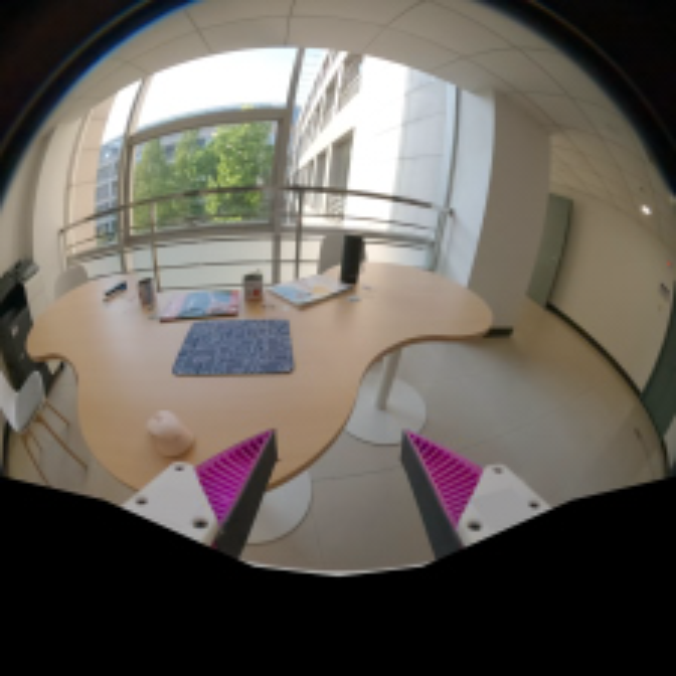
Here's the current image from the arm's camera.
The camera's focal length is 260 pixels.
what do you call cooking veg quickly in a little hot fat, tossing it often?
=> Sautéing
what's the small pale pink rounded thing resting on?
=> It's resting on the light-wood table.
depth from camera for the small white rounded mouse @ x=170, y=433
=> 0.36 m
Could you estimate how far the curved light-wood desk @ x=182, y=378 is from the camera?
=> 0.53 m
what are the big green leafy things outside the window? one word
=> Trees
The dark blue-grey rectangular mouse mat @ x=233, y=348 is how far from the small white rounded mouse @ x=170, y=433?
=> 0.31 m
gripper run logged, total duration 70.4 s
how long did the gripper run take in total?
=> The gripper run took 70.4 s.
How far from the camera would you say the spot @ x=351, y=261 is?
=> 1.08 m
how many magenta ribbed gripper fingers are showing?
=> Two
